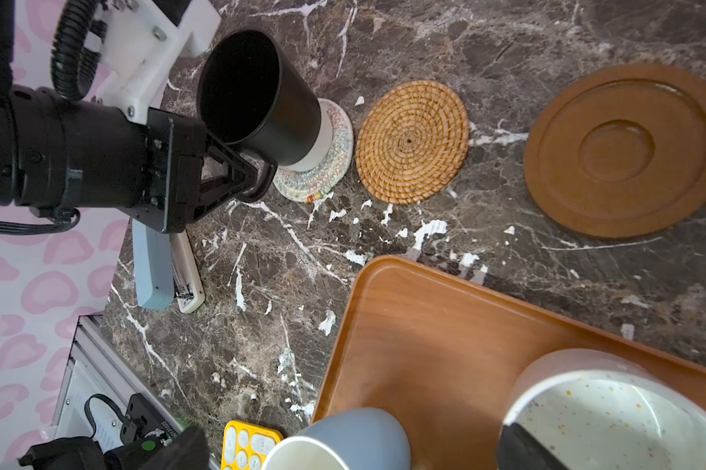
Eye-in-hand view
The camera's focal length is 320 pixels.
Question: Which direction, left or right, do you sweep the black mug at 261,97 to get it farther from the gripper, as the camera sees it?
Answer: Left.

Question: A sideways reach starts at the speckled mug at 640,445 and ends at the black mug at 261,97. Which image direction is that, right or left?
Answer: Left.

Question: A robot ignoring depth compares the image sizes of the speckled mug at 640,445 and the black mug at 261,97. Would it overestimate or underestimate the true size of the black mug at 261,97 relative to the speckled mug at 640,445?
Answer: Underestimate.

